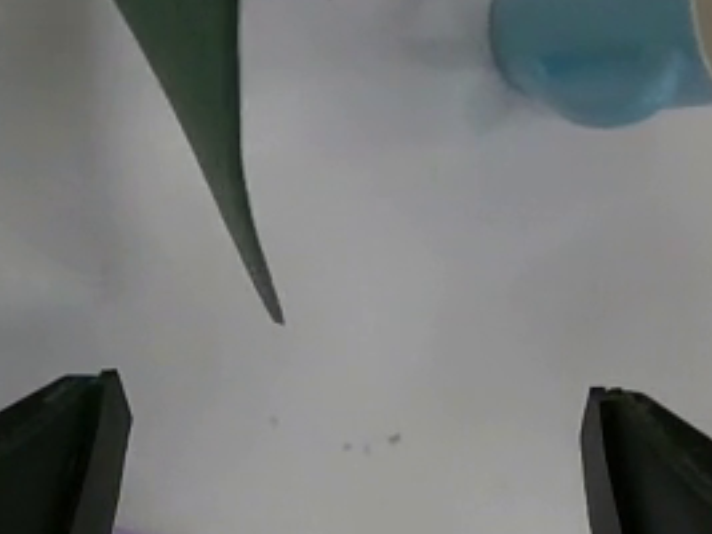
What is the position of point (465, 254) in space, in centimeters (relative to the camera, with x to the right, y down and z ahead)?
(4.7, -0.5, 44.7)

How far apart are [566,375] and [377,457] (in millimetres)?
134

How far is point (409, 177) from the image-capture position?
1.385ft

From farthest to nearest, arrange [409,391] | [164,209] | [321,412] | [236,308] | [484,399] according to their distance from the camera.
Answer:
[484,399]
[409,391]
[321,412]
[236,308]
[164,209]

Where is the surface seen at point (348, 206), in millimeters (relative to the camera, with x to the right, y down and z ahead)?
(-3, -22, 398)

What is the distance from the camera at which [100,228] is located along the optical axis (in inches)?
12.67

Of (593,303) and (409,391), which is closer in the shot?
(409,391)

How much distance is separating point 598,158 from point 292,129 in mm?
204

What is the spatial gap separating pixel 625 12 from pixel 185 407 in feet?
0.723

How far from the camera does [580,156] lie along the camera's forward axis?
510mm

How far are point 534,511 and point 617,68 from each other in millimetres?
208

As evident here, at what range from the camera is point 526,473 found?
48.0cm

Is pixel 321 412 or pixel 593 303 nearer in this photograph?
pixel 321 412

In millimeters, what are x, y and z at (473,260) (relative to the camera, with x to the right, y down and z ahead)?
(51, -3, 452)

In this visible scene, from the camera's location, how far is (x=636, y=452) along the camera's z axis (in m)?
0.126

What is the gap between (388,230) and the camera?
41.3 centimetres

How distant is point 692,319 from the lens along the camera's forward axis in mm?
595

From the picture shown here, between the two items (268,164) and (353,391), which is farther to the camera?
(353,391)

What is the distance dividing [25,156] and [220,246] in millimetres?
76

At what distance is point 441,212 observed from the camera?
43.6 cm

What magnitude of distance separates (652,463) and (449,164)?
0.328 meters

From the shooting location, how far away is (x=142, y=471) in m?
0.333

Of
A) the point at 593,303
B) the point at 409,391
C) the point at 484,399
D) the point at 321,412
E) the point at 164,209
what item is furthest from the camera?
the point at 593,303
